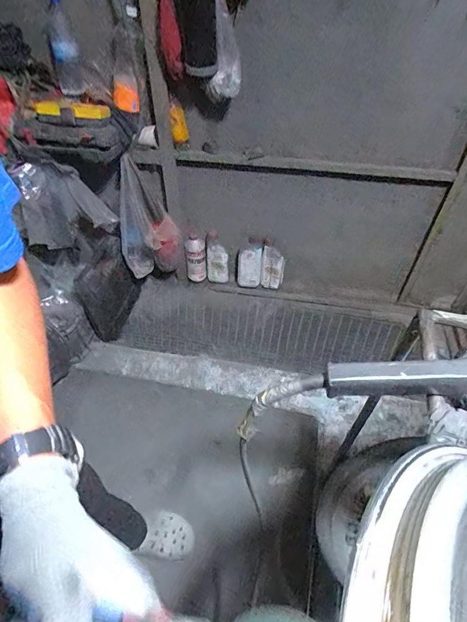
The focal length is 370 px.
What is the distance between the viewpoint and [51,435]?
0.28 meters

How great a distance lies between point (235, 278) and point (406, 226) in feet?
2.21

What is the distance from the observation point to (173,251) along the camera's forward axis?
1.30 m

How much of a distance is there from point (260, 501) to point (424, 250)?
3.557 ft

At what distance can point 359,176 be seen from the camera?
3.966 feet

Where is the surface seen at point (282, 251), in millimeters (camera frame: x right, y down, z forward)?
(188, -226, 1420)

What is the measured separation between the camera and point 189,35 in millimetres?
927

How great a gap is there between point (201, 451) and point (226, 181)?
2.946 feet

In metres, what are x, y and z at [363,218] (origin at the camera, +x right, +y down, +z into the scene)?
(0.480, -0.341, 1.372)

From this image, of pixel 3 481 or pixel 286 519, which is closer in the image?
pixel 3 481

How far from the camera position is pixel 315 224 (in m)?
1.38

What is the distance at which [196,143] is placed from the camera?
1.19 meters

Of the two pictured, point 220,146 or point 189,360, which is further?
point 189,360

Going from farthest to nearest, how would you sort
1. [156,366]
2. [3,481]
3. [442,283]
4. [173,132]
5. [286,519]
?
[442,283] > [156,366] > [173,132] > [286,519] > [3,481]

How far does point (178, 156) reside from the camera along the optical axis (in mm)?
1224

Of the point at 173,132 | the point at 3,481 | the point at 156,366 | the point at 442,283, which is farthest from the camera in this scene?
the point at 442,283

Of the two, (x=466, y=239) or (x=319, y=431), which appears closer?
(x=319, y=431)

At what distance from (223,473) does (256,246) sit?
80.4cm

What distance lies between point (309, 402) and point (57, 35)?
4.321 ft

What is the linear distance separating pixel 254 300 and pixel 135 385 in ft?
1.86

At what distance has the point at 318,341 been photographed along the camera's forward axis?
1.40 metres

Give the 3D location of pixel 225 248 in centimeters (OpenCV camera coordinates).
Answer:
(-3.3, -24.1, 143.7)

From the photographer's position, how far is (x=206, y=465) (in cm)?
111.4
